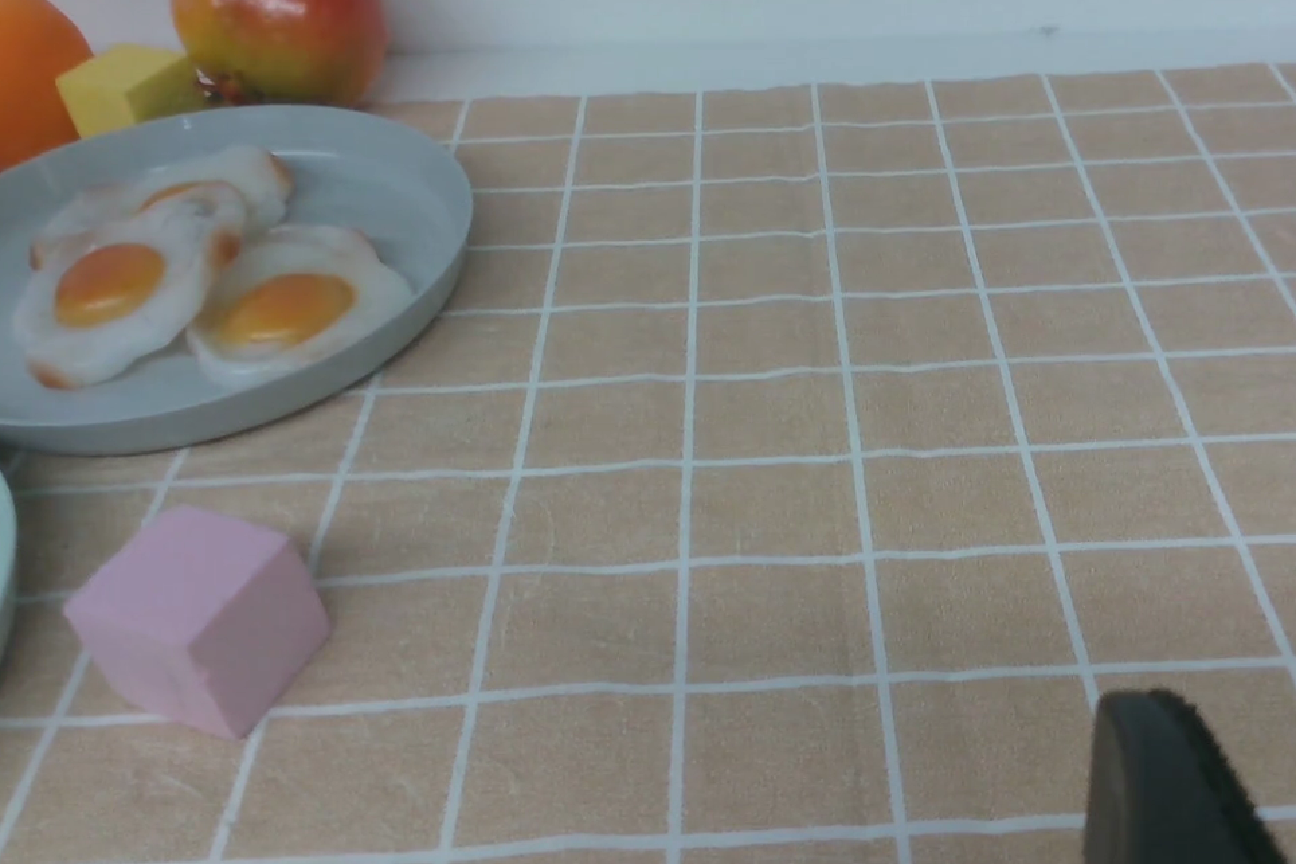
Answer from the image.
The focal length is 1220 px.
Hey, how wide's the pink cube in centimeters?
5.3 cm.
